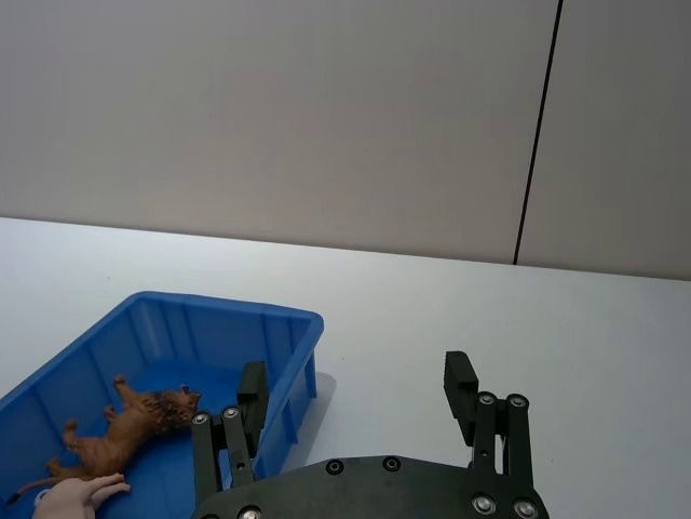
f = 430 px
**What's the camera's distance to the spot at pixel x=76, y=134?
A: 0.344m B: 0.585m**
B

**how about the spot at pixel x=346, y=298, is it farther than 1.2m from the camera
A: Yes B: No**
B

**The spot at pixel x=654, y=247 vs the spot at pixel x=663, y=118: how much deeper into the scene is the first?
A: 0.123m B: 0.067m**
B

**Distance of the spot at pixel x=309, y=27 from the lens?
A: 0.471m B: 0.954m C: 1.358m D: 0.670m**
A

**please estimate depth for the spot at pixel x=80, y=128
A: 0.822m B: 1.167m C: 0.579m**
C

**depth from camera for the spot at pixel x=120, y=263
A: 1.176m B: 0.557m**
B

